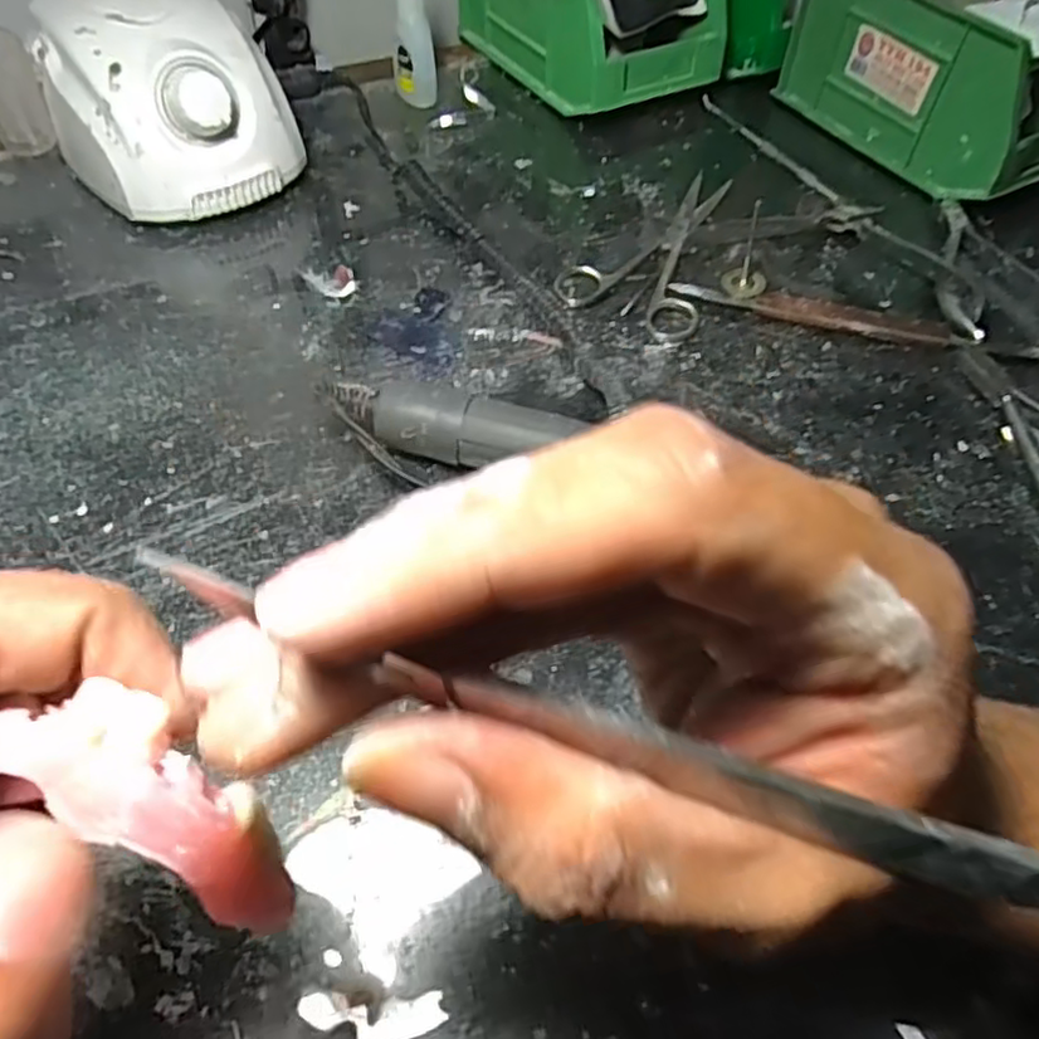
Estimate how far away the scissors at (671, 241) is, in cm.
40.3
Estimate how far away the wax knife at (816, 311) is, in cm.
37.0
